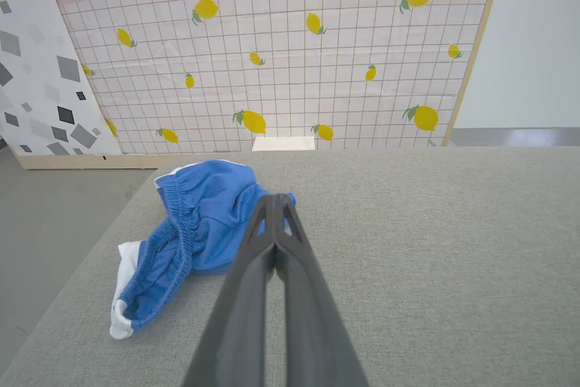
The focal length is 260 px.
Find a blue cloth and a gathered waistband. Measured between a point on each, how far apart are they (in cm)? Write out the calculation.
Blue cloth: at (206, 215), depth ≈ 24.4 cm
Gathered waistband: at (174, 236), depth ≈ 24.9 cm
Difference across the image ≈ 3.8 cm
Depth difference = 24.9 − 24.4 = 0.5 cm
Distance = √(difference across the image² + depth difference²) = √(3.8² + 0.5²) = 3.8 cm
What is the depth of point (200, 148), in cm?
103.8
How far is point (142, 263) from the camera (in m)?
0.23
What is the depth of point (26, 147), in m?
1.14
